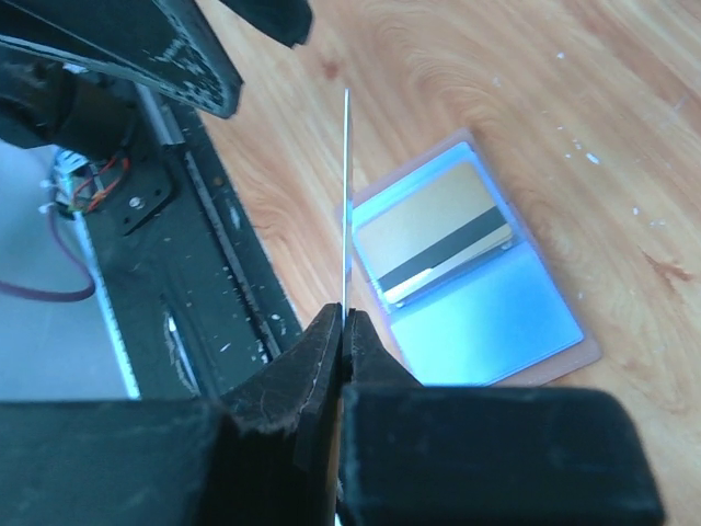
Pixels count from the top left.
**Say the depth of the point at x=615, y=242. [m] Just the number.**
0.251

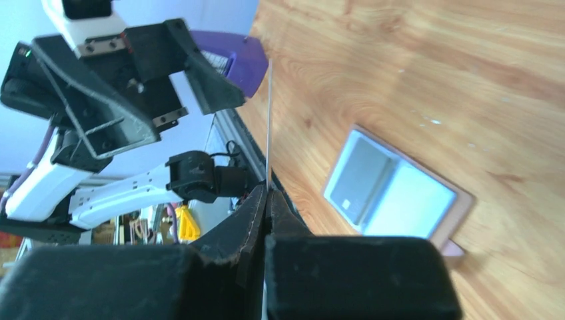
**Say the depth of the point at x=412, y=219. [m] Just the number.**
0.262

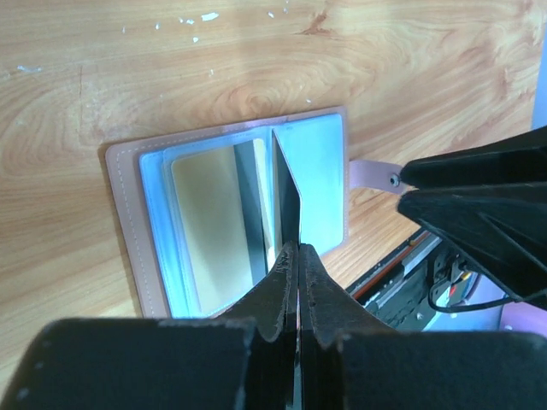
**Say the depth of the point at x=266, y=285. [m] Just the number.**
0.099

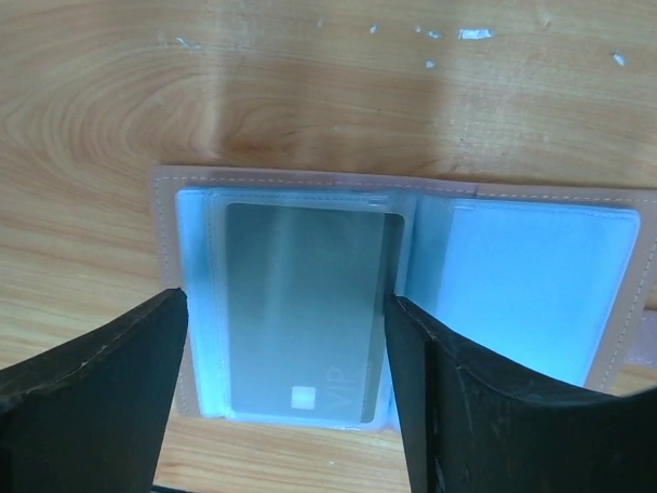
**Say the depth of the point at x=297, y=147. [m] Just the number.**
0.140

